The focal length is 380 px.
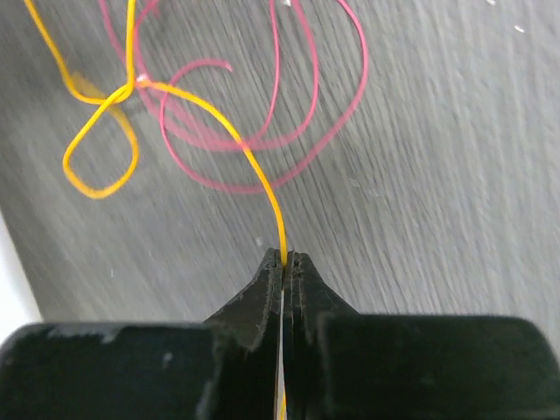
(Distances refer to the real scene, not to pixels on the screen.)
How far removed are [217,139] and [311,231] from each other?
0.054 m

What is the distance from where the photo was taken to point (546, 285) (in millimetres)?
156

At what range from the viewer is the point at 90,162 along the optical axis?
0.165m

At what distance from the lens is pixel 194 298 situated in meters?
0.188

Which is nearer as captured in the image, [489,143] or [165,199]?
[489,143]

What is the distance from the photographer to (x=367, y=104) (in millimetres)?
137

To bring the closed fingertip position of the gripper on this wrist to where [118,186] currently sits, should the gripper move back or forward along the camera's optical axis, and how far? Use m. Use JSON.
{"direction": "forward", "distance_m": 0.019}

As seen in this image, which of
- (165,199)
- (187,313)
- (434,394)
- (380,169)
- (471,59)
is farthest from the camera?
(187,313)

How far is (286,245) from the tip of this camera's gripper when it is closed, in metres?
0.016

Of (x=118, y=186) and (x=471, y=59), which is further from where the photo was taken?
(x=118, y=186)

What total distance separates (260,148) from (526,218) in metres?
0.109

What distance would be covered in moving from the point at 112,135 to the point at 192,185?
1.50 inches

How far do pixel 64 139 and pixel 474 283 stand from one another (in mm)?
186

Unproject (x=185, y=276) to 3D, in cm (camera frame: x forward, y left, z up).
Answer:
(18.3, 4.5, -3.2)

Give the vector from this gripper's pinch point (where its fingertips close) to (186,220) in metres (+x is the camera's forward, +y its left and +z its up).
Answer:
(0.021, 0.045, 0.014)

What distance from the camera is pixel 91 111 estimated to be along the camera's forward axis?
15.5 centimetres

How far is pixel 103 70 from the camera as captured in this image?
14.7 cm

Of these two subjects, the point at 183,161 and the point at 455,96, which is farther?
the point at 183,161

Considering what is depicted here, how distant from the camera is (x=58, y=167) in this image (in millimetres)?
169

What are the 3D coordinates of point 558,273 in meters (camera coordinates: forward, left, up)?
(0.153, -0.117, -0.027)

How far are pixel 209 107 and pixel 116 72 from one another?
0.124 feet

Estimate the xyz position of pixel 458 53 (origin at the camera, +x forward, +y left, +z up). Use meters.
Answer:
(0.125, -0.061, 0.053)

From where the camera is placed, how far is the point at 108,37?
0.142 meters

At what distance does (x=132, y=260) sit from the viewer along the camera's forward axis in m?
0.184

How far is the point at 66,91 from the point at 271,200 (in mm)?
93

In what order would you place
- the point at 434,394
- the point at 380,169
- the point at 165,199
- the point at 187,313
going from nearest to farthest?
the point at 434,394 → the point at 380,169 → the point at 165,199 → the point at 187,313

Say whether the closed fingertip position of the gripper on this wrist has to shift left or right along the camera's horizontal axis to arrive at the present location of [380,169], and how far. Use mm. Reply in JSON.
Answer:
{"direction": "right", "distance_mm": 36}
